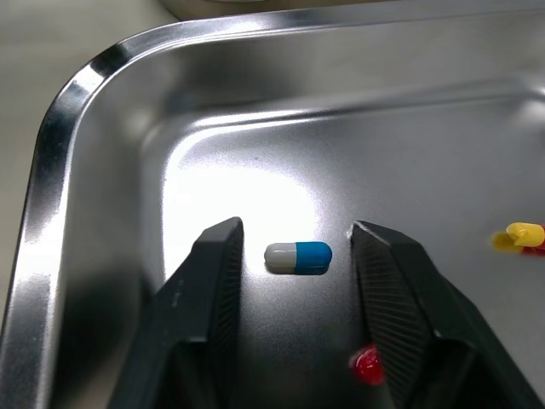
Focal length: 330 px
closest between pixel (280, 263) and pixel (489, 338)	pixel (489, 338)
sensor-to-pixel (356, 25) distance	11.8 centimeters
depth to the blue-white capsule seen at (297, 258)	10.0 centimeters
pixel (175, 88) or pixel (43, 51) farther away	pixel (43, 51)
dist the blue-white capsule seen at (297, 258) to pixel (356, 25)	8.5 centimeters
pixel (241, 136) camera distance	12.0 centimeters
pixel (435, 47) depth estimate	12.3 centimeters
